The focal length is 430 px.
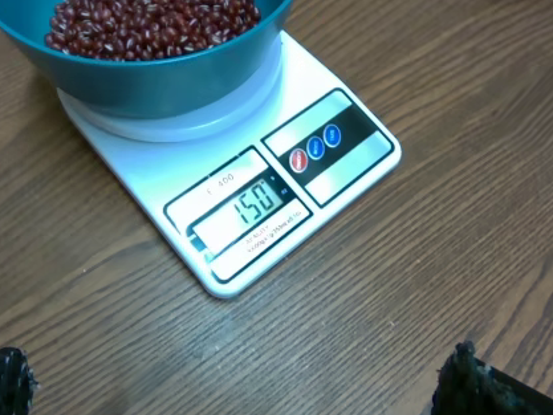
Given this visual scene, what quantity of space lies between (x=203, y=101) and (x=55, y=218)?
0.115 metres

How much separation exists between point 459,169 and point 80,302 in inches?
9.86

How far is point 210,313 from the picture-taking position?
234 millimetres

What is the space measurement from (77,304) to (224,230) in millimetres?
91

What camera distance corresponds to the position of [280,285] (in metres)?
0.246

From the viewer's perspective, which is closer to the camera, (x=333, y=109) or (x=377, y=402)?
(x=377, y=402)

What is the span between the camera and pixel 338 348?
0.769ft

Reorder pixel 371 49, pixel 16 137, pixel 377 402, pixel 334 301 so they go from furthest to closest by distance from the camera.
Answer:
pixel 371 49, pixel 16 137, pixel 334 301, pixel 377 402

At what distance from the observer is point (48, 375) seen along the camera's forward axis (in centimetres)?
21.0

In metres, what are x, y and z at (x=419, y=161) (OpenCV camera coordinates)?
(0.094, -0.030, 0.294)

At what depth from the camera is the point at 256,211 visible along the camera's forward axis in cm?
24.5

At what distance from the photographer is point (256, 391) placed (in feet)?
0.721

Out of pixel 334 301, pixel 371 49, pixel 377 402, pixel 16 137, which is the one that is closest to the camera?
pixel 377 402

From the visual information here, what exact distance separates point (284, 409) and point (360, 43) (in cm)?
26.3

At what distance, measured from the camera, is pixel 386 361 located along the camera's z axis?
235 mm

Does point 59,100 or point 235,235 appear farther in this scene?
point 59,100

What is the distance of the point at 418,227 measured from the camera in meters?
0.272

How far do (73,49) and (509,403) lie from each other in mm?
251

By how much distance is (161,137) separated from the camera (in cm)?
24.1

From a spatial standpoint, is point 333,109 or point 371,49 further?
point 371,49

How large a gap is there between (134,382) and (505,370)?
0.655 feet

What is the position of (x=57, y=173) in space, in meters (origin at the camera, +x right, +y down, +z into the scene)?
(-0.138, -0.022, 0.261)

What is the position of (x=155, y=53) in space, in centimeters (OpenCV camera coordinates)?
(-6.6, -8.4, 23.3)
